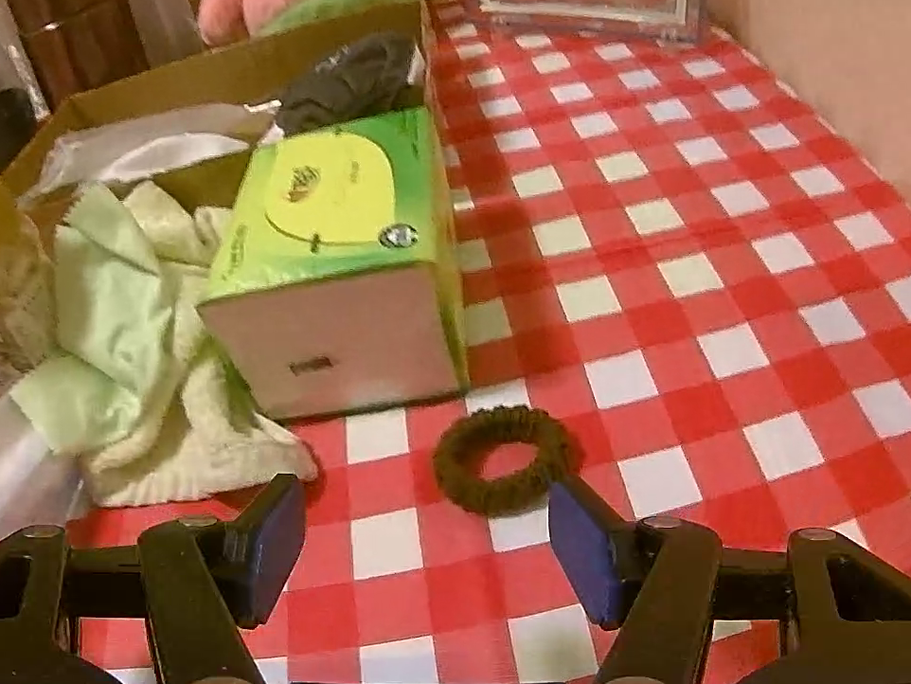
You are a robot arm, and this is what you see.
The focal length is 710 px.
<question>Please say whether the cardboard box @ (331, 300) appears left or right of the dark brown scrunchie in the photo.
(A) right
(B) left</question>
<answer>(B)</answer>
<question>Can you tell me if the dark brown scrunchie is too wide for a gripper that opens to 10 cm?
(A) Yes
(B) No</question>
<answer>(B)</answer>
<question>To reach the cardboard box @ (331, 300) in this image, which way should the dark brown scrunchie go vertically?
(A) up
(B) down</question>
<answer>(A)</answer>
